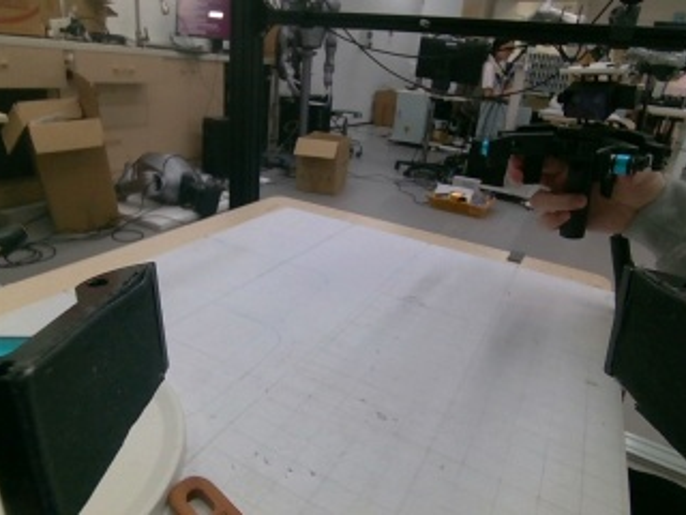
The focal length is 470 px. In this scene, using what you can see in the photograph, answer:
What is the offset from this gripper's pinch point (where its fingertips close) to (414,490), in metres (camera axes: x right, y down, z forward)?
(0.035, 0.135, 0.171)

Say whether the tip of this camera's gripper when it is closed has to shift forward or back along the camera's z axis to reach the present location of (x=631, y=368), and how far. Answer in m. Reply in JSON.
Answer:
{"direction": "back", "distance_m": 0.026}

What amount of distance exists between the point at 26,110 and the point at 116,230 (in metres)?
0.73

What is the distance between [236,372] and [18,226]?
1072 mm

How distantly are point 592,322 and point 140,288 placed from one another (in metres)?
0.53

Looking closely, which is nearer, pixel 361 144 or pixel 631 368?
pixel 631 368

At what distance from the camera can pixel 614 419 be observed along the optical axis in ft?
1.20

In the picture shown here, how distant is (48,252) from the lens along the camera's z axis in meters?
2.08

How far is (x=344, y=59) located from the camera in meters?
5.13

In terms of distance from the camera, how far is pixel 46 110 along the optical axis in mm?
2386

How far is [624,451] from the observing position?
1.097ft

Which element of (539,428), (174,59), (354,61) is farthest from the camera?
(354,61)

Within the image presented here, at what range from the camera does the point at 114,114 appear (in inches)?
113.86

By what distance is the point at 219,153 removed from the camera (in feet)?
11.32

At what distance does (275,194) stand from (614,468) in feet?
10.34

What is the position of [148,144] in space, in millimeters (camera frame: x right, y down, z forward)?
(-1330, -772, 3168)

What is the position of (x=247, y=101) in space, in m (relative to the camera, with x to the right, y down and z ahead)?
(-0.311, -0.507, 1.513)

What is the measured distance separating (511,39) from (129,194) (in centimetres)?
227.5

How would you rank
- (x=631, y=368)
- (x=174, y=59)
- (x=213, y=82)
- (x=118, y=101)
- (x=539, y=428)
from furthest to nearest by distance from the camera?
(x=213, y=82)
(x=174, y=59)
(x=118, y=101)
(x=539, y=428)
(x=631, y=368)

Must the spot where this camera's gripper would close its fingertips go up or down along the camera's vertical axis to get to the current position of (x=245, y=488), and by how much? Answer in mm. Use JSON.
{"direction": "down", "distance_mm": 129}

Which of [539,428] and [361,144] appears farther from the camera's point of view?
[361,144]

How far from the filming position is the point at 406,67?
513.0cm

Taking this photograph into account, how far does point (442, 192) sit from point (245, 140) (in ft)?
7.07

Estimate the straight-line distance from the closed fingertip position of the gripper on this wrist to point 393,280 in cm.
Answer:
45.6

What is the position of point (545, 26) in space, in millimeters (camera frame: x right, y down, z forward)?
(470, -536, 1077)

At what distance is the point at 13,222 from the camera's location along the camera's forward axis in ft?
3.80
